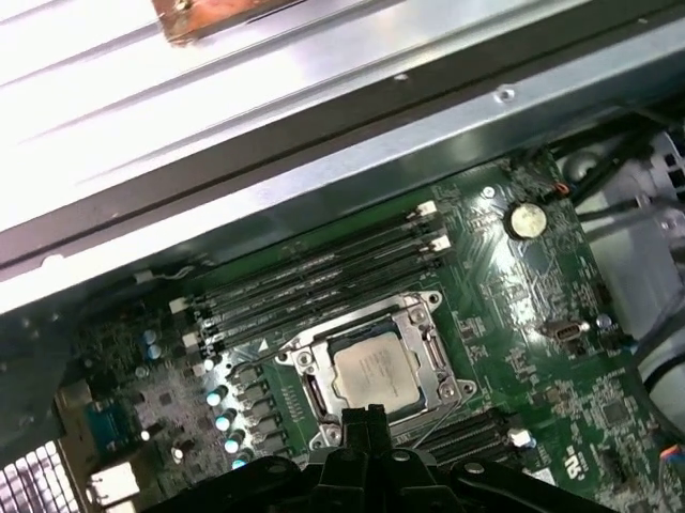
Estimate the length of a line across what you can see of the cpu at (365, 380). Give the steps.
Actual span ≈ 4.4 cm
Edges: (336, 390), (410, 365)
Span in the image = √((410 − 336)² + (390 − 365)²) = 78 px
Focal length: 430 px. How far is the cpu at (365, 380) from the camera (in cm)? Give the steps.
Depth = focal length × actual span ÷ span in the image = 430 × 4.4 ÷ 78 = 24.3 cm
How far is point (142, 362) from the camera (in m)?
0.25
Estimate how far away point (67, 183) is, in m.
0.28
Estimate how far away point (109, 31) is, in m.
0.28
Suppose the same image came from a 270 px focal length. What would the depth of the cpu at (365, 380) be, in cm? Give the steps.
Depth = focal length × actual span ÷ span in the image = 270 × 4.4 ÷ 78 = 15.2 cm
